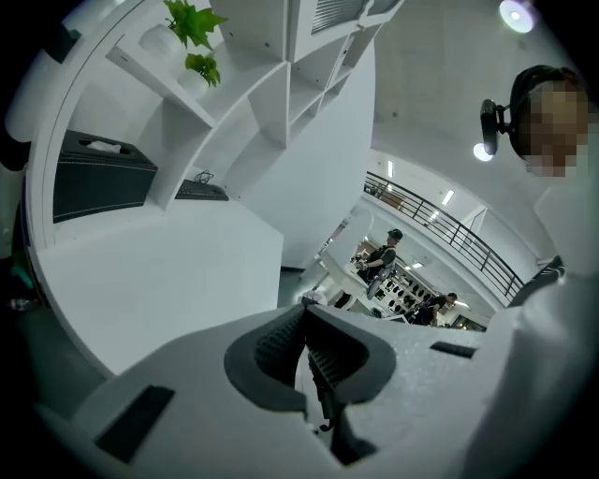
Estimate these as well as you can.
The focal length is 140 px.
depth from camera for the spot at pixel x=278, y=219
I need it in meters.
I'd say 1.306 m.
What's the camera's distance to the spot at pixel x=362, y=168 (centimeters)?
I'd say 191.1 cm.
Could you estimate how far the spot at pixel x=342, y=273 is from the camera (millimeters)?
1592 mm from the camera.
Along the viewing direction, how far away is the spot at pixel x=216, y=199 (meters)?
Depth: 0.609 m.
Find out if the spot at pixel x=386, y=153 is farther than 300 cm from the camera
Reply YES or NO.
YES.
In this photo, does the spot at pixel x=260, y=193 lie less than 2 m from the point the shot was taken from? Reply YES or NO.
YES.
